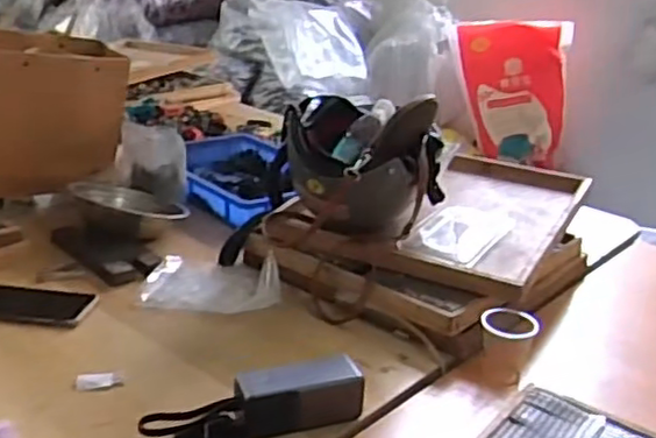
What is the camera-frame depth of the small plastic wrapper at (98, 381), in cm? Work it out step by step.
Edges: (74, 383), (122, 379)
Real size across the view: about 5.4 cm
Size in the image = sqrt((122 - 74)^2 + (383 - 379)^2) = 48 px
Focal length: about 750 px
Depth = focal length * real size / size in the image = 750 * 5.4 / 48 = 84.4 cm
